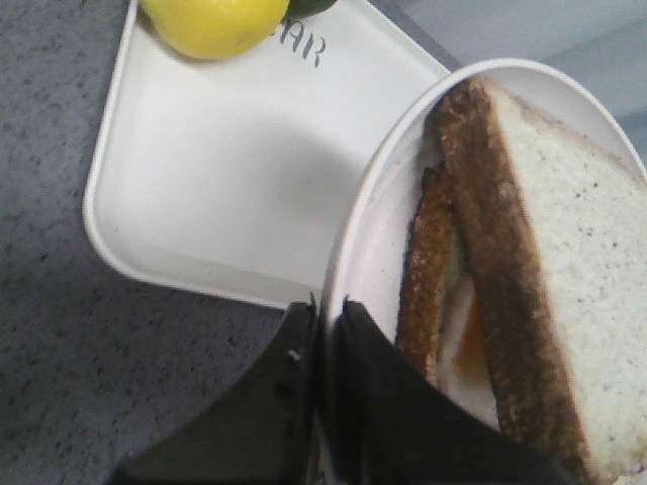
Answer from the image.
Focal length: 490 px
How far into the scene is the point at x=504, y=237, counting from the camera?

5.7 inches, roughly.

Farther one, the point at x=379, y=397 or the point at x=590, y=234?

The point at x=590, y=234 is further.

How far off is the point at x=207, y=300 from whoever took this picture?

10.2 inches, roughly.

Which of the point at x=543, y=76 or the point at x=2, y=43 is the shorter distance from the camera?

That would be the point at x=543, y=76.

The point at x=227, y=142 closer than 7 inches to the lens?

No.

